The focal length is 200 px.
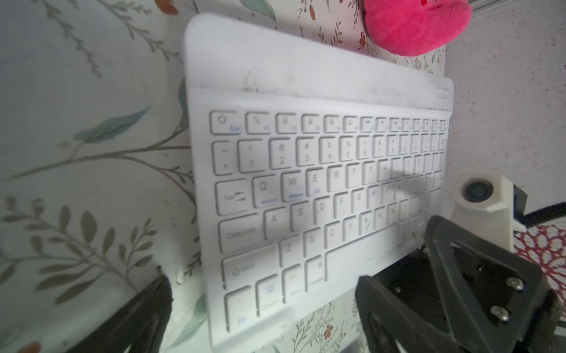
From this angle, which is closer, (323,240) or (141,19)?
(141,19)

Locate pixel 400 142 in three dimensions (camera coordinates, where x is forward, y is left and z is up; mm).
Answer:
(154, -102, 24)

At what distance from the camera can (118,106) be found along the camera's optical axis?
0.07 meters

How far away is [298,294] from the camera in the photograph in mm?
112

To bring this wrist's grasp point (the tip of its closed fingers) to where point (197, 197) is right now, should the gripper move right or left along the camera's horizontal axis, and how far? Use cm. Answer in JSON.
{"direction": "left", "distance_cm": 3.1}

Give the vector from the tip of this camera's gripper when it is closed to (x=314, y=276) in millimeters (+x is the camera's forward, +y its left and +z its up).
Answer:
(21, -27, -6)

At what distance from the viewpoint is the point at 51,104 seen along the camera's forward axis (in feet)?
0.21

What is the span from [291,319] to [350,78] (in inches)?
5.48

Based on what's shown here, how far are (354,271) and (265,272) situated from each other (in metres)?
0.07

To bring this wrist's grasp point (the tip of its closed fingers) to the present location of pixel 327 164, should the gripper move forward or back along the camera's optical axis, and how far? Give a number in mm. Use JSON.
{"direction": "forward", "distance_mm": 22}

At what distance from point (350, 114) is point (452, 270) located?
10.5cm

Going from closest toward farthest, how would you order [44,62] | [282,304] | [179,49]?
[44,62] < [179,49] < [282,304]

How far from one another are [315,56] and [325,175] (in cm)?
6.3

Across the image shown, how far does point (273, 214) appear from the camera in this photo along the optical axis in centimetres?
9.9

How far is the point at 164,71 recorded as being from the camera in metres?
0.08

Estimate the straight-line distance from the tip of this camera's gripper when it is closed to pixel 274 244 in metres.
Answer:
0.02

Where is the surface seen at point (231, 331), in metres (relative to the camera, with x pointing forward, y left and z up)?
(0.095, 0.018, -0.071)

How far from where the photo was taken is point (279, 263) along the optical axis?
0.10 metres

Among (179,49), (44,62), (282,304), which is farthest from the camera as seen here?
(282,304)

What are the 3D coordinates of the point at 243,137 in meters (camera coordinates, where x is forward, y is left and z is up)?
(0.089, 0.012, 0.016)

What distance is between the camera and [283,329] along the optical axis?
0.11 m

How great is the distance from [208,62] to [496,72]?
66.0cm

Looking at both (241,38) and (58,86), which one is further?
(241,38)

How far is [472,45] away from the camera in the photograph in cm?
46.4

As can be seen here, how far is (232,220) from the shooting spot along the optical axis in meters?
0.09

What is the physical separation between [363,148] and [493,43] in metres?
0.59

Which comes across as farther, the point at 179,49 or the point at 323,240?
the point at 323,240
